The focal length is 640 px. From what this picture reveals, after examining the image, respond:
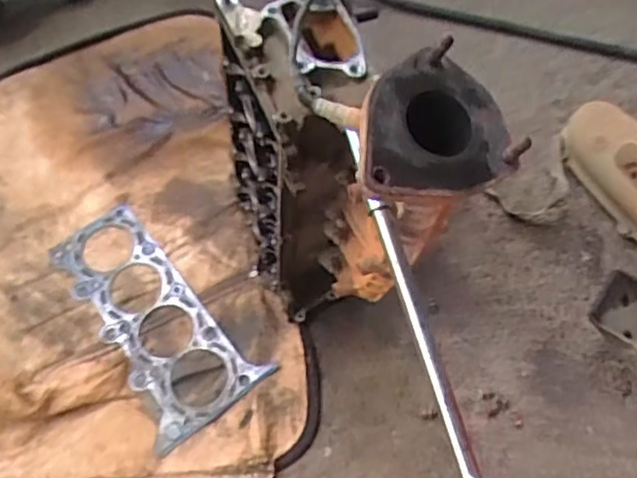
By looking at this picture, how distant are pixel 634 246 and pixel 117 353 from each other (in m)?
0.66

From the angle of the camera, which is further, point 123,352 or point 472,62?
point 472,62

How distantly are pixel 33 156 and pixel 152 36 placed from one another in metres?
0.31

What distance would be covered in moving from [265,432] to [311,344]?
0.399 ft

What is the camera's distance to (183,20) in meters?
1.04

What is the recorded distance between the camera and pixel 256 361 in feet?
2.55

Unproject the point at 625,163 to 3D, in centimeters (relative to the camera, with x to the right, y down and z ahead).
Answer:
(40.2, -9.9, 85.8)

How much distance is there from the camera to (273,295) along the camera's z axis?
0.82 metres

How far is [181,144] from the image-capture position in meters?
0.93

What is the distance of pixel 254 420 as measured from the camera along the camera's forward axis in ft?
2.45

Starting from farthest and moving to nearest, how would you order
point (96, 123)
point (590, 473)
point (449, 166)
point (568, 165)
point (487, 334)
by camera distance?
point (96, 123)
point (568, 165)
point (487, 334)
point (590, 473)
point (449, 166)

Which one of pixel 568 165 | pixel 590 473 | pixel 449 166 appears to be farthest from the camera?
pixel 568 165

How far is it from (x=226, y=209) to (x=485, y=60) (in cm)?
43.7

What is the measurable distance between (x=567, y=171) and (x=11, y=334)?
76.0 cm

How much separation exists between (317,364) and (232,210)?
244 millimetres

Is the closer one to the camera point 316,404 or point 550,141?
point 316,404

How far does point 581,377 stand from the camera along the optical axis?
2.497 feet

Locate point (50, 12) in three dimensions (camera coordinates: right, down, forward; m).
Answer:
(-0.492, -0.416, 1.160)

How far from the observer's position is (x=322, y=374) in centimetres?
78.4

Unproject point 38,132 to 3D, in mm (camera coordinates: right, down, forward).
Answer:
(-423, -162, 957)

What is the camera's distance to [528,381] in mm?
763

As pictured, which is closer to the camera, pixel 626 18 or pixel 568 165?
pixel 568 165

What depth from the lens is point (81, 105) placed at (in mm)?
995
